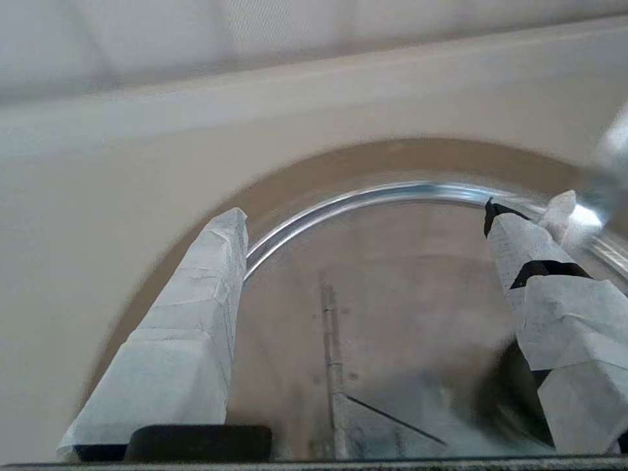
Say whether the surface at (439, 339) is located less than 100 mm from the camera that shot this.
no
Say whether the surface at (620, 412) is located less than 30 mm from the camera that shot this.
no
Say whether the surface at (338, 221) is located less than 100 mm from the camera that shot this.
no
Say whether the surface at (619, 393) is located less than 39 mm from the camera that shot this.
no
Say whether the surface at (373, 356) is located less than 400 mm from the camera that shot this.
yes
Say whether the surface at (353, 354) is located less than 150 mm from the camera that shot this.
no
